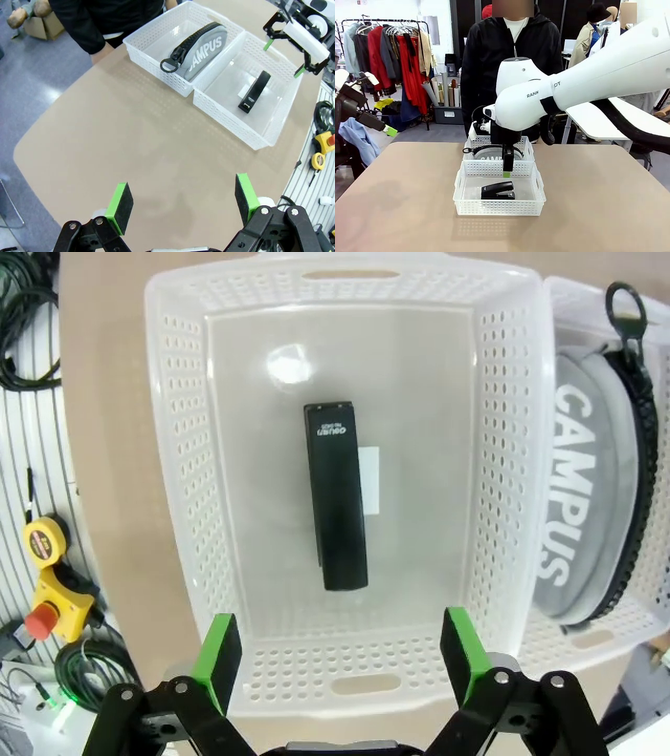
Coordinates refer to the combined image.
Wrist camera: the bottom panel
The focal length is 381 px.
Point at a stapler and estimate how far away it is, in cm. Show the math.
Position in the image: (335, 495)
Opposite edges: (328, 402), (344, 591)
Size in pixels = √((344 - 328)² + (591 - 402)²) = 190 px
True size ≈ 11.5 cm
Depth = focal length × true size / size in pixels = 381 × 11.5 / 190 = 23.1 cm
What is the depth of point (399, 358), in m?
0.243
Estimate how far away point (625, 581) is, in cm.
20.4
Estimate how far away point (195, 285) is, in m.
0.168
